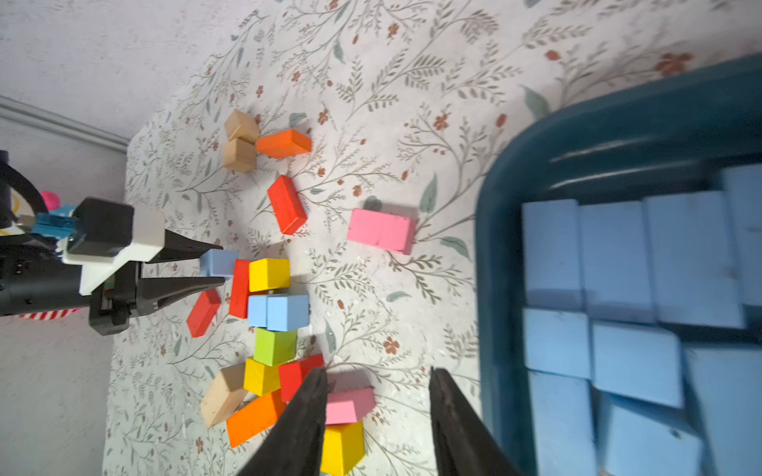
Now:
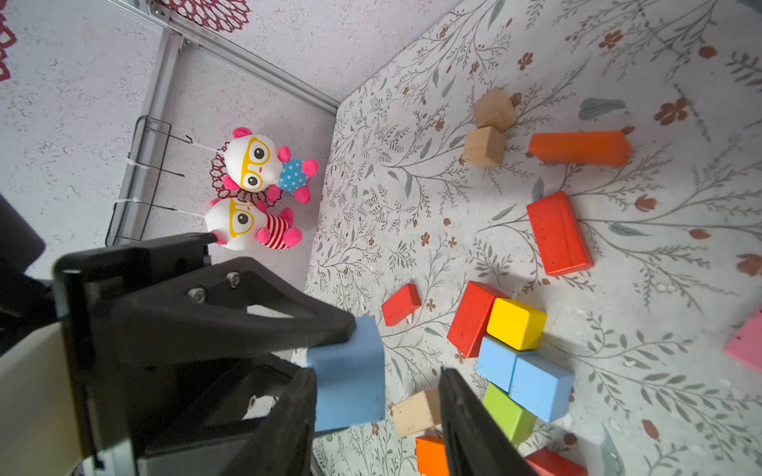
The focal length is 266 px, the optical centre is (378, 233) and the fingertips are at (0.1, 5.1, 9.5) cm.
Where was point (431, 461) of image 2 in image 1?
[239, 427]
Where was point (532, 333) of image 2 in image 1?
[277, 276]
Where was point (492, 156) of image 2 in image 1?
[245, 161]
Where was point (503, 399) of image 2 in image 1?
[263, 333]
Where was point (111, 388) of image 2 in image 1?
out of view
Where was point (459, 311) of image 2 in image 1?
[233, 287]
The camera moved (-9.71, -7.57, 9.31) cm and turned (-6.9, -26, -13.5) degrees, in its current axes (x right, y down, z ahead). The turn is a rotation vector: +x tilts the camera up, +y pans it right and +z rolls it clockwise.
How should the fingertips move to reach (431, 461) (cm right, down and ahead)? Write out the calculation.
Match in image 1: (239, 427)
Lens distortion: small
Corrected for the turn = (239, 427) rotated by (6.9, 26, 13.5) degrees = (345, 343)
Disparity in y = 343 - 461 = -118 px
Pixels from centre = 343 - 233 = 110 px
Depth = (focal length × move down - pixels from centre × move ahead) / disparity = (266 × (-7.57) - 110 × 9.31) / (-118) = (-2013.62 - 1024.1) / (-118) = -3037.72 / (-118) = 25.7 cm
Right of the camera ≈ 5.2 cm
Down from the camera ≈ 20.6 cm
Offset = (right, down, depth) - fingertips = (5.2, 20.6, 25.7) - (0.1, 5.1, 9.5) = (5.1, 15.5, 16.2) cm
Would closing now pinch that exact spot? no
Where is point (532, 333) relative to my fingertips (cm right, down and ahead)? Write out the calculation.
Match in image 1: (277, 276)
Lens distortion: small
Corrected for the turn = (277, 276) rotated by (6.9, 26, 13.5) degrees = (399, 232)
Disparity in x = 399 - 532 = -133 px
Pixels from centre = 399 - 378 = 21 px
Depth = (focal length × move right - pixels from centre × move ahead) / disparity = (266 × (-9.71) - 21 × 9.31) / (-133) = (-2582.86 - 195.51) / (-133) = -2778.37 / (-133) = 20.9 cm
Right of the camera ≈ 12.1 cm
Down from the camera ≈ 7.4 cm
Offset = (right, down, depth) - fingertips = (12.1, 7.4, 20.9) - (0.1, 5.1, 9.5) = (12.0, 2.3, 11.4) cm
Would closing now pinch that exact spot? no
